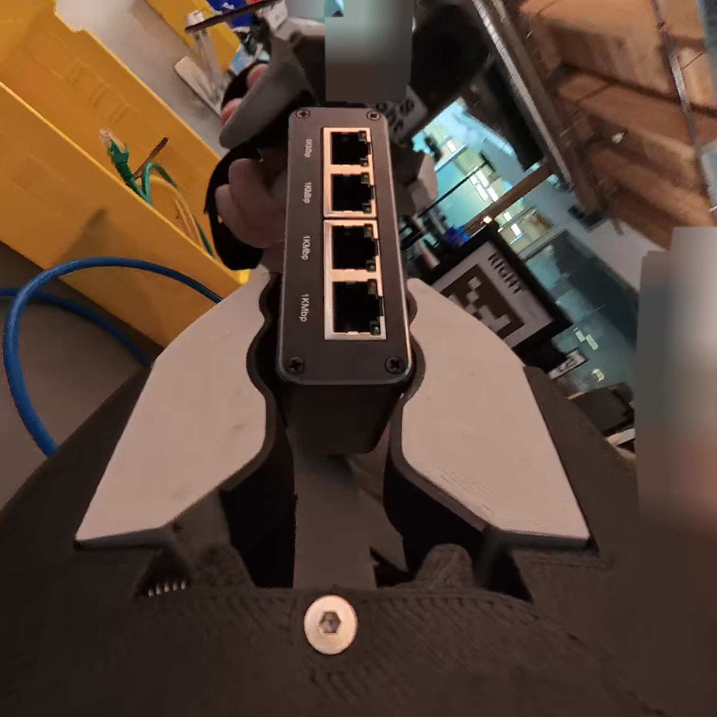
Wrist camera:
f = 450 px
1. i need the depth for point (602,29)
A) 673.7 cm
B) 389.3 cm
B)
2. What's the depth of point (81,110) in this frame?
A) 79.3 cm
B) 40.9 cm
B)
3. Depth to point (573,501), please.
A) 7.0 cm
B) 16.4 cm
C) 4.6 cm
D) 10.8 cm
A)
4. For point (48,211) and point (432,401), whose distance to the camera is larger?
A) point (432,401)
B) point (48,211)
B)
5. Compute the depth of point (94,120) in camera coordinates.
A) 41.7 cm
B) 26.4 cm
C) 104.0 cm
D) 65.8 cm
A)
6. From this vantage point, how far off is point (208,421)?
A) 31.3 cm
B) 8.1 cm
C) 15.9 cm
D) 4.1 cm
B)
